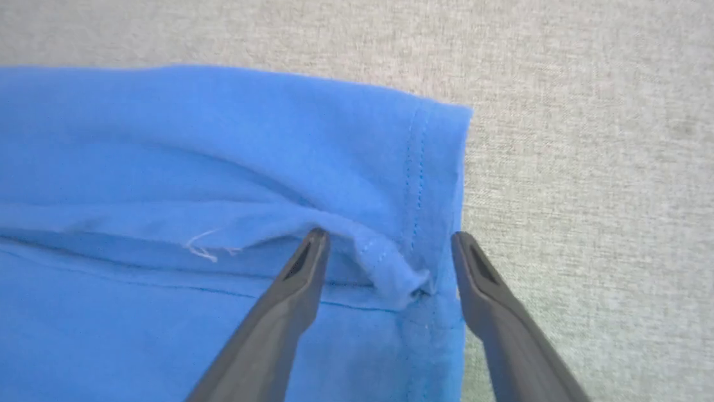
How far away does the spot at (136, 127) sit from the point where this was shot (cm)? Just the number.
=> 13.6
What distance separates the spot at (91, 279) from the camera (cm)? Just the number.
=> 13.7
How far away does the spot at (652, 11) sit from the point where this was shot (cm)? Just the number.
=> 12.9
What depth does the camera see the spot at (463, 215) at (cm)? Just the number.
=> 11.8
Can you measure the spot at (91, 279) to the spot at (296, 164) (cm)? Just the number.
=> 10.1
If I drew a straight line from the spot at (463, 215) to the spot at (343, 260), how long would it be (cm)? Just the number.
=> 4.8
